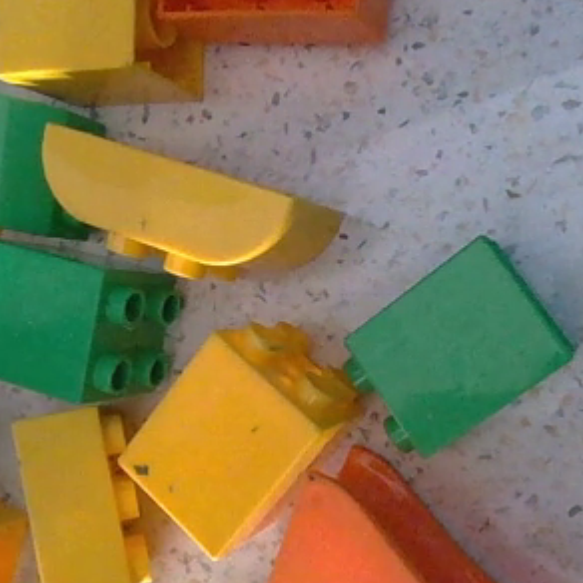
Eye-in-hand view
the green block at x=466, y=342 breadth: 1.5 inches.
depth reading for the green block at x=466, y=342: 6.4 inches.
distance from camera to the square yellow brick at x=80, y=38: 6.7 inches.
